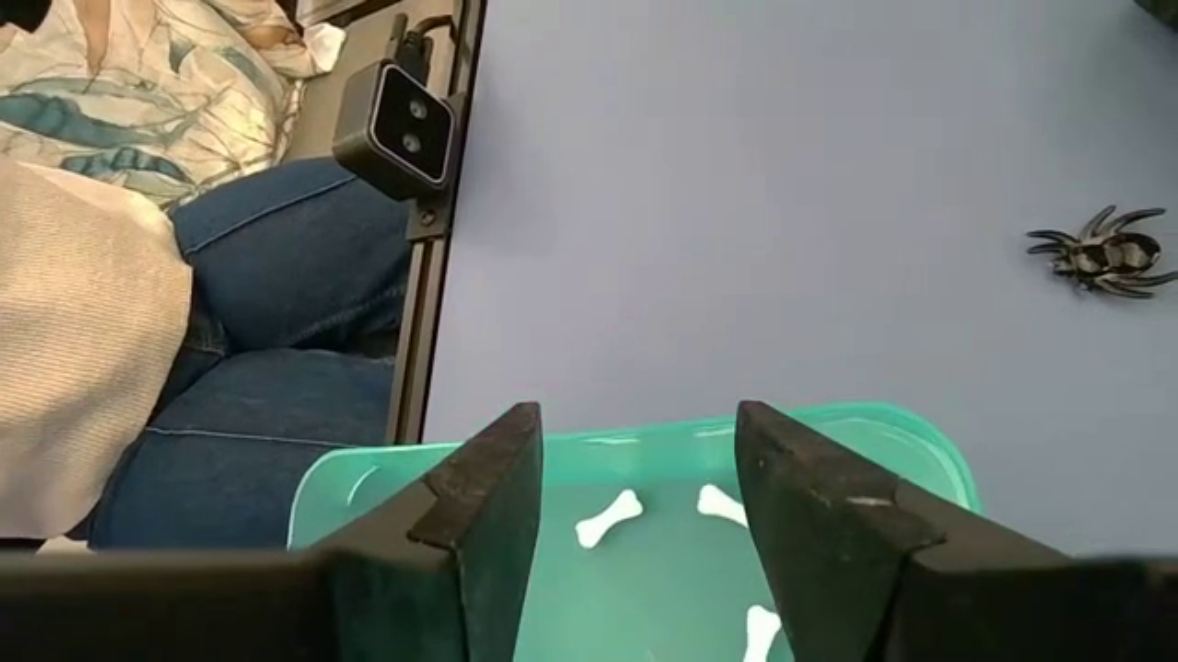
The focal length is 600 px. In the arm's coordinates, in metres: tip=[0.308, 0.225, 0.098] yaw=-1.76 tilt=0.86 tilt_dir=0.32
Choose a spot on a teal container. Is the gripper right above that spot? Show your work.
Teal container: pixel (645, 598)
Spot straight below the gripper: (775, 485)
Error right in the picture: about -0.046 m
Error up in the picture: about -0.034 m
Picture right, in the arm's axes = (cos(yaw), sin(yaw)) = (cos(-1.76), sin(-1.76)) = (-0.188, -0.982)
Picture up, in the arm's axes = (-sin(yaw), cos(yaw)) = (0.982, -0.188)
Move = error right * picture right + error up * picture up = -0.046 * (-0.188, -0.982) + (-0.034) * (0.982, -0.188) = (-0.025, 0.052) m
Goal = tip + move = (0.308, 0.225) + (-0.025, 0.052) = (0.283, 0.277) m
Distance to move = sqrt((-0.025)^2 + 0.052^2) = 0.058 m
Lined up (within 0.02 m)? 0.058 >= 0.02, so no
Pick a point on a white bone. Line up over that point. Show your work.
White bone: pixel (623, 508)
Spot straight below the gripper: (775, 485)
Error right in the picture: about -0.053 m
Error up in the picture: about -0.005 m
Picture right, in the arm's axes = (cos(yaw), sin(yaw)) = (cos(-1.76), sin(-1.76)) = (-0.188, -0.982)
Picture up, in the arm's axes = (-sin(yaw), cos(yaw)) = (0.982, -0.188)
Move = error right * picture right + error up * picture up = -0.053 * (-0.188, -0.982) + (-0.005) * (0.982, -0.188) = (0.005, 0.053) m
Goal = tip + move = (0.308, 0.225) + (0.005, 0.053) = (0.313, 0.278) m
Distance to move = sqrt(0.005^2 + 0.053^2) = 0.053 m
Already lined up (within 0.02 m)? 0.053 >= 0.02, so no
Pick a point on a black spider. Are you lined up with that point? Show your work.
Black spider: pixel (1107, 260)
Spot straight below the gripper: (775, 485)
Error right in the picture: about 0.096 m
Error up in the picture: about 0.055 m
Picture right, in the arm's axes = (cos(yaw), sin(yaw)) = (cos(-1.76), sin(-1.76)) = (-0.188, -0.982)
Picture up, in the arm's axes = (-sin(yaw), cos(yaw)) = (0.982, -0.188)
Move = error right * picture right + error up * picture up = 0.096 * (-0.188, -0.982) + 0.055 * (0.982, -0.188) = (0.036, -0.105) m
Goal = tip + move = (0.308, 0.225) + (0.036, -0.105) = (0.344, 0.120) m
Distance to move = sqrt(0.036^2 + (-0.105)^2) = 0.111 m
Lined up (within 0.02 m)? 0.111 >= 0.02, so no
